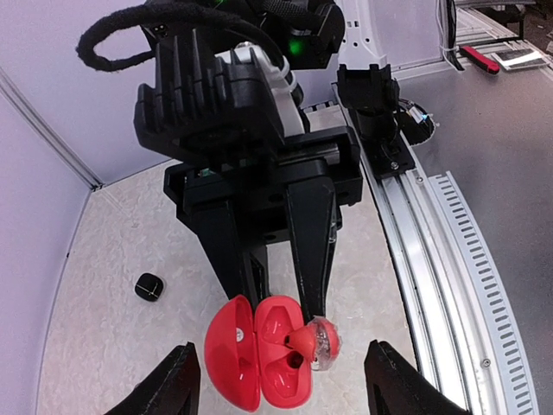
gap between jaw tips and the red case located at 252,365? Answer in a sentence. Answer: The gap between the jaw tips and the red case located at 252,365 is about 21 mm.
